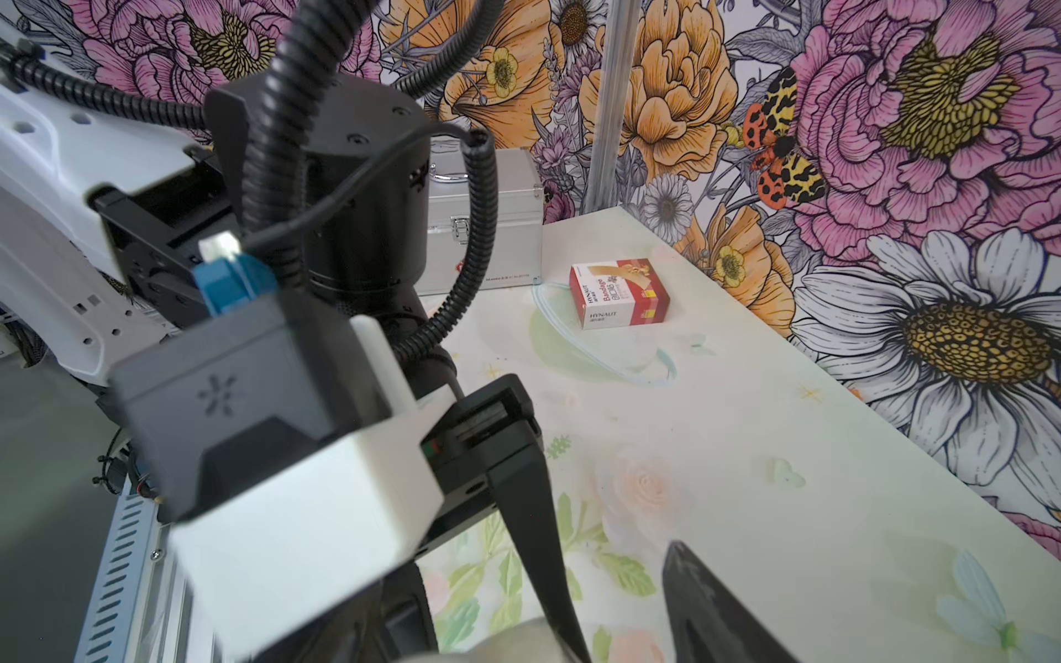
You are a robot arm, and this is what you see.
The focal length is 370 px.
Q1. In this image, is the red-and-white box narrower than 30 centimetres?
A1. yep

Q2. From where this photo was taken, how far away is the silver case in centimetres? Round it.
A2. ~55 centimetres

Q3. I'd like to know the distance between the silver case located at (521, 201) and the red-and-white box located at (620, 295). (Unit: centimetres) Round it.
A3. ~20 centimetres

